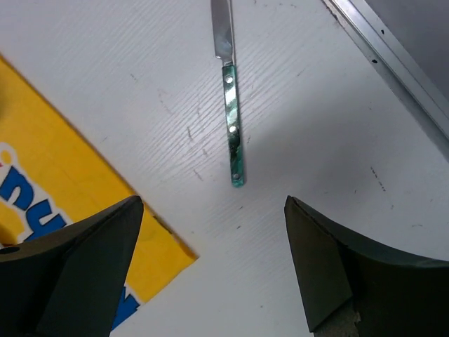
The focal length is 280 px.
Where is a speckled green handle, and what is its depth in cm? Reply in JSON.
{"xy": [229, 74], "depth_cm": 25.4}
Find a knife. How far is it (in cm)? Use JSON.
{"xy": [222, 12], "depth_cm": 24.6}
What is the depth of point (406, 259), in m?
0.068
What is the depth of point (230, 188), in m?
0.283
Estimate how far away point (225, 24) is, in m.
0.247
